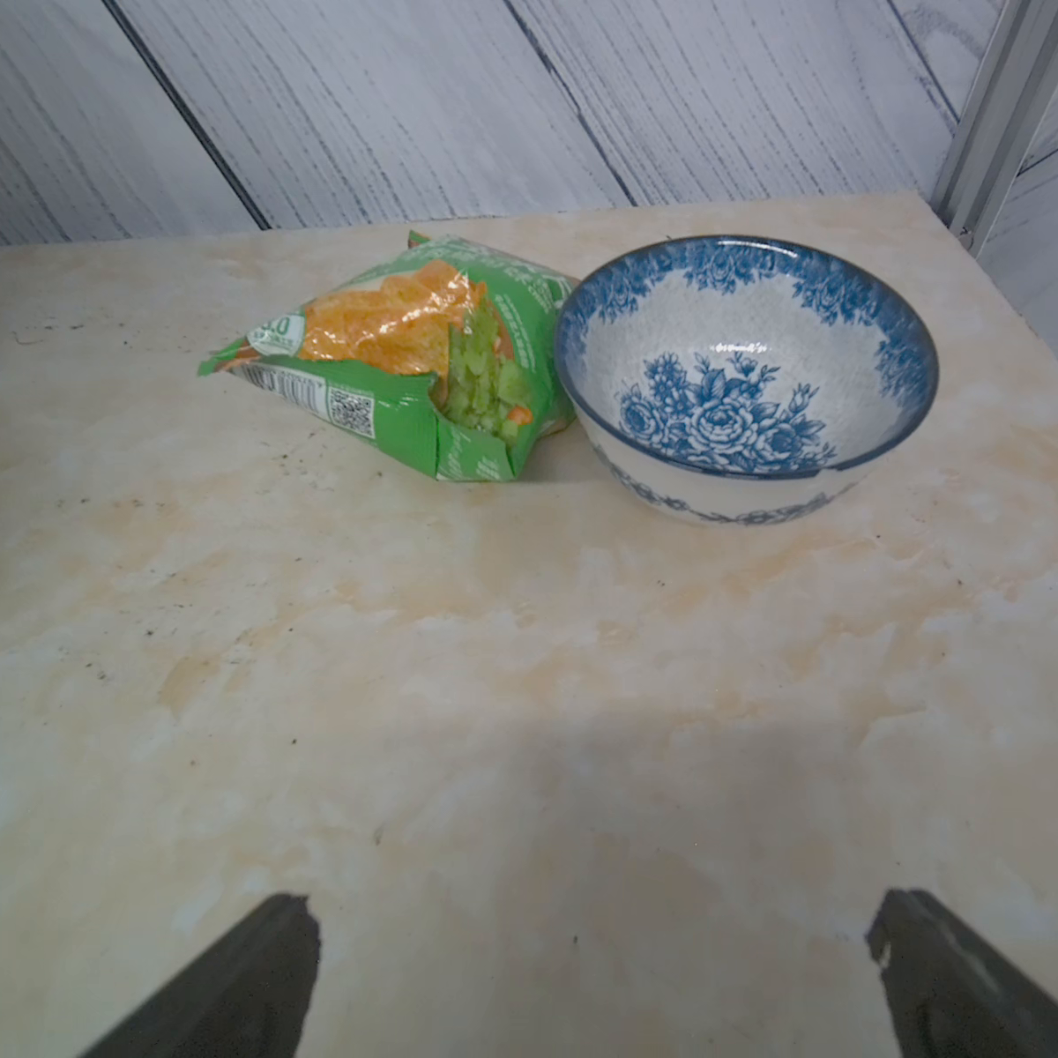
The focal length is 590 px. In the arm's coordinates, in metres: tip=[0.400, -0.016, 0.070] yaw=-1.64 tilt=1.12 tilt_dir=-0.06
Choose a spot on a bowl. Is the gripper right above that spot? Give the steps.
Bowl: pixel (746, 365)
Spot straight below the gripper: (603, 949)
Offset right in the image ≈ 0.054 m
Offset up in the image ≈ 0.179 m
Image right, in the arm's axes = (cos(yaw), sin(yaw)) = (cos(-1.64), sin(-1.64)) = (-0.069, -0.998)
Image up, in the arm's axes = (-sin(yaw), cos(yaw)) = (0.998, -0.069)
Move = offset right × image right + offset up × image up = 0.054 × (-0.069, -0.998) + 0.179 × (0.998, -0.069) = (0.175, -0.066) m
Target = tip + move = (0.400, -0.016) + (0.175, -0.066) = (0.575, -0.082) m
Distance to move = √(0.175² + (-0.066)²) = 0.187 m
Lined up (within 0.02 m)? 0.187 ≥ 0.02, so no
